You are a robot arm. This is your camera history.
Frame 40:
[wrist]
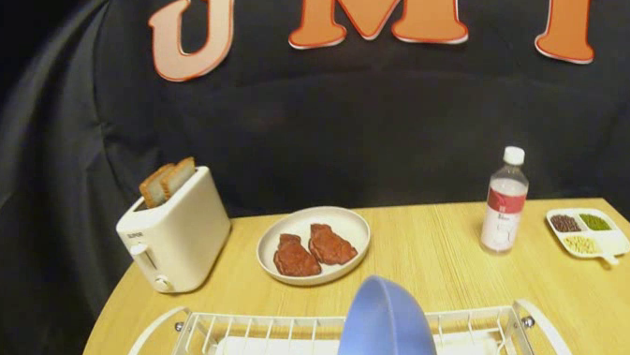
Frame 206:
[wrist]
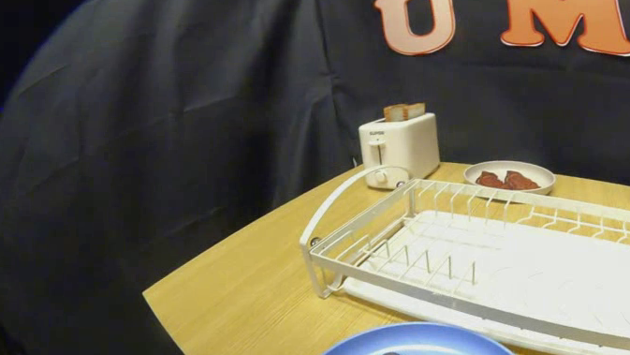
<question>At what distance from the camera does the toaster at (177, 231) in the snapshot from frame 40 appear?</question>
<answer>About 429 mm from the camera.</answer>
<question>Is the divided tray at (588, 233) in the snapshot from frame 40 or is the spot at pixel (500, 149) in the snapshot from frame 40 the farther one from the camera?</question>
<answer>Looks like the spot at pixel (500, 149) in the snapshot from frame 40.</answer>
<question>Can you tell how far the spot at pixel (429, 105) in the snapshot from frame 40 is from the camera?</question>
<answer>I'd say 568 mm.</answer>
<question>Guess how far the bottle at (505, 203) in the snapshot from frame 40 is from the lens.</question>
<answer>Roughly 362 mm.</answer>
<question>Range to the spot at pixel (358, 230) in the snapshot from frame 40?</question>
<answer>The camera is 512 mm from the spot at pixel (358, 230) in the snapshot from frame 40.</answer>
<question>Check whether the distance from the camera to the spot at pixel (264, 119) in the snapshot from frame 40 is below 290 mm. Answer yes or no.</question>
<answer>No.</answer>
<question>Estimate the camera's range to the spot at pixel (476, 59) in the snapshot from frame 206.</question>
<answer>It's about 702 mm away.</answer>
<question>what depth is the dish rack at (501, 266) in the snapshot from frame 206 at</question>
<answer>The depth is 296 mm.</answer>
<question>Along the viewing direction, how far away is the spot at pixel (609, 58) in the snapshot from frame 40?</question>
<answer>The camera is 393 mm from the spot at pixel (609, 58) in the snapshot from frame 40.</answer>
